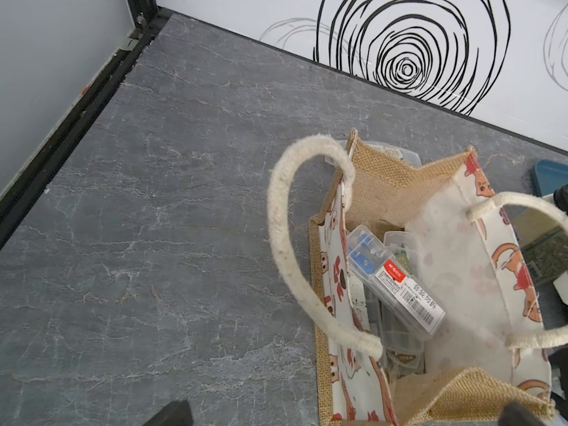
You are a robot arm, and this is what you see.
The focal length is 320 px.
more distant: pixel (x=51, y=58) or pixel (x=273, y=331): Pixel (x=51, y=58).
farther from camera (pixel (x=170, y=328) vs pixel (x=218, y=139)): Pixel (x=218, y=139).
pixel (x=61, y=128)/pixel (x=174, y=195) farther from lens: Pixel (x=61, y=128).
range pixel (x=174, y=195) to pixel (x=218, y=139): 92 mm.
depth reading for pixel (x=489, y=24): 453 mm.
measured distance pixel (x=170, y=328) to pixel (x=489, y=24): 577 mm.
